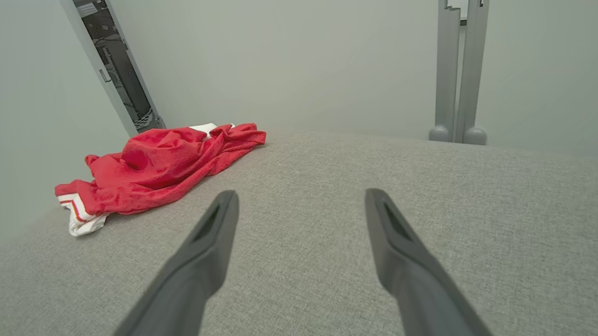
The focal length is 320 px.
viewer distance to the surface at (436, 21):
58.8 centimetres
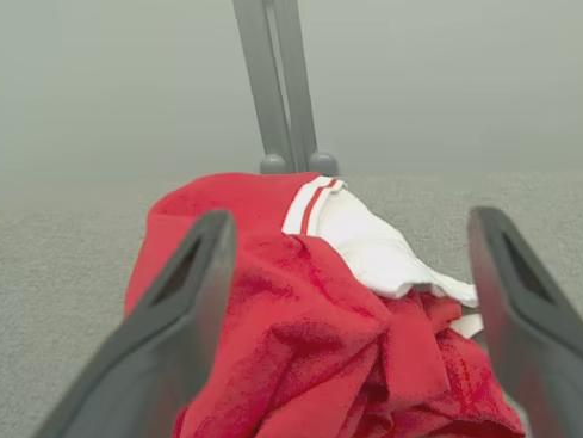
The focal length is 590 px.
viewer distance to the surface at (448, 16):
66.5 centimetres
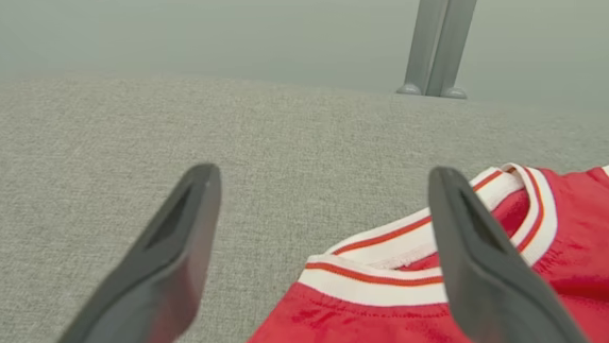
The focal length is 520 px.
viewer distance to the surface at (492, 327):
7.6 centimetres
